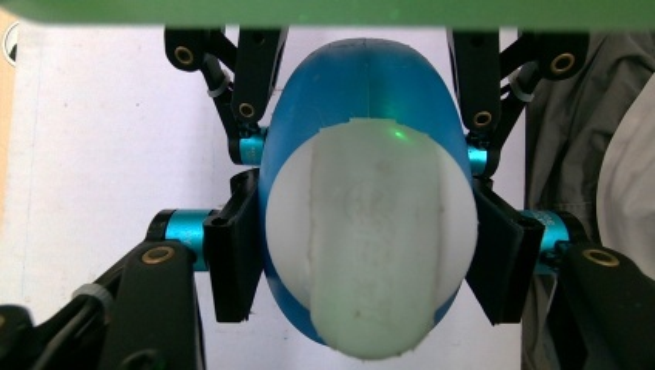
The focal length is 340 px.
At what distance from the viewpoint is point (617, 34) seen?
12.46 inches

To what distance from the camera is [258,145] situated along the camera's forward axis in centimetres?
12.0

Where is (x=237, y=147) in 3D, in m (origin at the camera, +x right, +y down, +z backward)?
(-0.033, -0.014, -0.122)

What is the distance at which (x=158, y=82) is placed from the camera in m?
0.328

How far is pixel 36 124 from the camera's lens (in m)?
0.327

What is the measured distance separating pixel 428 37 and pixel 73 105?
35.7cm

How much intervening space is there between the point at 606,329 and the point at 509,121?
0.072m

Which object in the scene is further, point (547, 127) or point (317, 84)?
point (547, 127)

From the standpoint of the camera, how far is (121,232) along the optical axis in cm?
32.2

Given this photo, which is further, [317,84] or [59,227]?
[59,227]

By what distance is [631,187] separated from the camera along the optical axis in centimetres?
29.8

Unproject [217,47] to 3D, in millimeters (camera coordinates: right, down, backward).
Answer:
(-32, -40, -97)

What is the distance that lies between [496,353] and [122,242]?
37.2cm

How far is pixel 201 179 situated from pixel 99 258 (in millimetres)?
124

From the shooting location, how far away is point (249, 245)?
8.6 cm

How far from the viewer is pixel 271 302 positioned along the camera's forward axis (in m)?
0.316

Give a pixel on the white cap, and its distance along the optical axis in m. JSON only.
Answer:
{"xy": [371, 238], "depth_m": 0.060}

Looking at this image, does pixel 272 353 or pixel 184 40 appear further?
pixel 272 353
